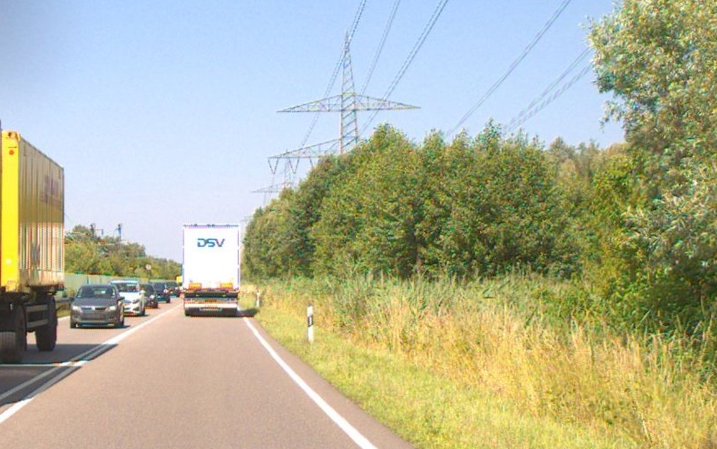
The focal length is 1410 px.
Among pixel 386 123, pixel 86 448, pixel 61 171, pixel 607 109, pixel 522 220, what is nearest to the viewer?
pixel 86 448

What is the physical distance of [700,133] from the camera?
16.7 m

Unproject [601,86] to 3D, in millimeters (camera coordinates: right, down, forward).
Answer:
(3435, -1869, 20574)

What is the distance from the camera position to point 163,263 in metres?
61.6

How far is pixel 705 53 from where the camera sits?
55.2 feet

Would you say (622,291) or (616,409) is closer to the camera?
(616,409)

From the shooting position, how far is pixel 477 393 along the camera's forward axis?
19.2m

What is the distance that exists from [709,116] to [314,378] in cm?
776

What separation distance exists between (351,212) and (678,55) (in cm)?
3849

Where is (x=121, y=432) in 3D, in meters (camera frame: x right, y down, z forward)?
(-2.43, 2.03, 14.30)

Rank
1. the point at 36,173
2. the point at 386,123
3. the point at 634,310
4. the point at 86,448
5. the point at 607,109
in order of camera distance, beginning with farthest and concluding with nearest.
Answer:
the point at 386,123, the point at 36,173, the point at 634,310, the point at 607,109, the point at 86,448

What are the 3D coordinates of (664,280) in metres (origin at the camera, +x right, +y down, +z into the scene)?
(4.78, 0.84, 22.61)

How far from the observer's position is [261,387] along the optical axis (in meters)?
20.9

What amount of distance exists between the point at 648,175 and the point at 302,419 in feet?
21.8

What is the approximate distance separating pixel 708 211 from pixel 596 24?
34.4ft

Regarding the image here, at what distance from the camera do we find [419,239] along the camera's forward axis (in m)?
48.8

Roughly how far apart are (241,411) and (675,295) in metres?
8.18

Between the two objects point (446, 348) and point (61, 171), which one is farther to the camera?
point (61, 171)

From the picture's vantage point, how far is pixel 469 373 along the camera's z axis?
70.3ft

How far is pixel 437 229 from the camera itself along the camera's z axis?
157ft

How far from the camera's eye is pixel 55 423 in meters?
15.1

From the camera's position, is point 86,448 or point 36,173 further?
point 36,173

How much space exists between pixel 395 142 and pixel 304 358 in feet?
110
